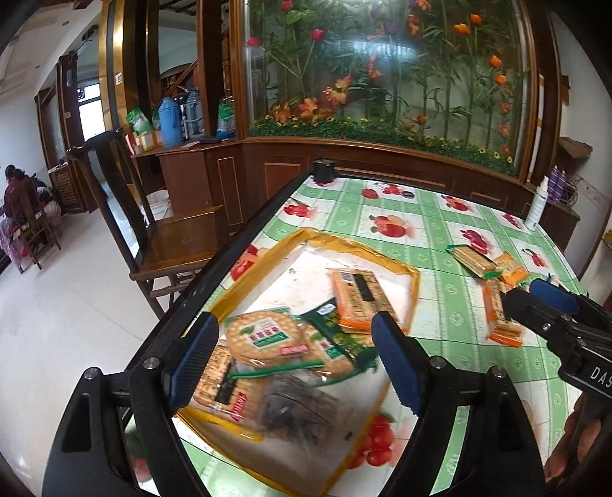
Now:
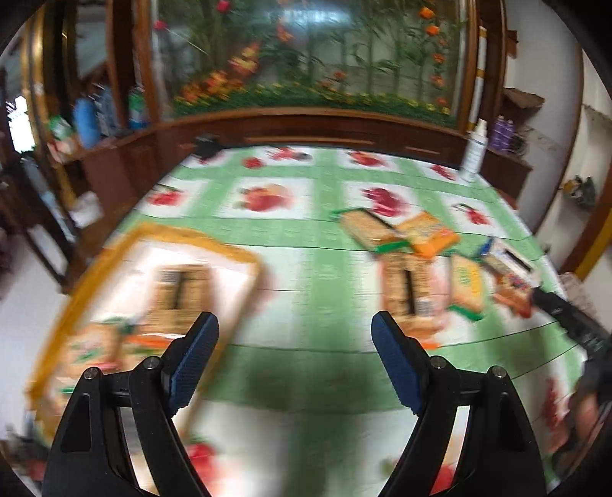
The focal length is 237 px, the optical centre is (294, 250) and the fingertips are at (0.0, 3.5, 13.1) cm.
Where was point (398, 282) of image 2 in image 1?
[498, 299]
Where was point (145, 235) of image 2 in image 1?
[303, 239]
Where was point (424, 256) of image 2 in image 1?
[510, 284]
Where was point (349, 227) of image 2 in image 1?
[461, 258]
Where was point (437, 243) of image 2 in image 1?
[516, 276]
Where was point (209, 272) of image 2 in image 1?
[374, 278]
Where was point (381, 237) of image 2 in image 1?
[486, 267]
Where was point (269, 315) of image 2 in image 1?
[419, 316]
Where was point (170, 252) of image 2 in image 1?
[322, 258]
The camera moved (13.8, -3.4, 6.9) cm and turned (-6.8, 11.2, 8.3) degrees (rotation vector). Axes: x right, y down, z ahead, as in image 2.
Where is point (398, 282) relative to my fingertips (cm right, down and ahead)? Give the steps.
Same point in image 1: (498, 299)
Lens distortion: too large to triangulate
Estimated depth: about 22.8 cm
Right of the camera: about 10.8 cm
Down from the camera: about 3.3 cm
From the fingertips = (right, down, depth) - fingertips = (10.8, 3.3, 22.8) - (0.0, 3.5, 13.1) = (10.8, -0.2, 9.7) cm
Between the fingers? no
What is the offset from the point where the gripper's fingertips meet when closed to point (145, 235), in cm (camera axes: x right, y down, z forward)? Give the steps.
Same point in image 1: (303, 239)
Lens distortion: too large to triangulate
Estimated depth: about 26.5 cm
Right of the camera: about -19.4 cm
Down from the camera: about -2.1 cm
From the fingertips = (right, down, depth) - fingertips = (-19.4, -2.1, 26.5) - (0.0, 3.5, 13.1) = (-19.4, -5.6, 13.4) cm
Between the fingers? no
